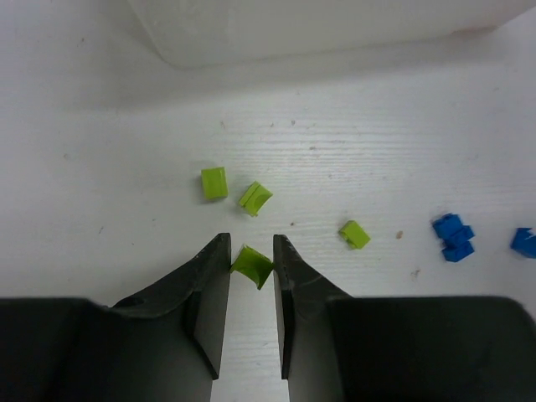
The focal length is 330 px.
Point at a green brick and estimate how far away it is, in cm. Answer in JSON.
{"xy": [353, 232], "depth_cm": 19.9}
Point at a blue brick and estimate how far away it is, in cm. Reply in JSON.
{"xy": [453, 255], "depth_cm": 20.7}
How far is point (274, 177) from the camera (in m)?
0.200
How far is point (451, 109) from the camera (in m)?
0.221
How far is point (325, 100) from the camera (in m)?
0.207
